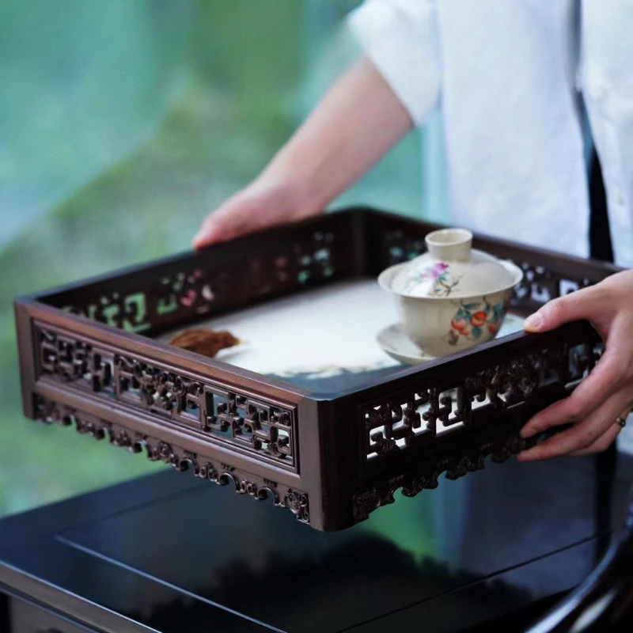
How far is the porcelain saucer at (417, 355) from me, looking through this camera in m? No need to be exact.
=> 1.4 m
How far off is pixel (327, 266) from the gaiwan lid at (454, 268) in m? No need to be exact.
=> 0.3 m
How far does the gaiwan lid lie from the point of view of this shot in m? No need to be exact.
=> 1.4 m
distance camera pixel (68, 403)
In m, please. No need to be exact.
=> 1.4 m
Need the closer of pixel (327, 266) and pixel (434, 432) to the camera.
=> pixel (434, 432)
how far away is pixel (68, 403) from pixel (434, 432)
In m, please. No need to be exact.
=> 0.3 m
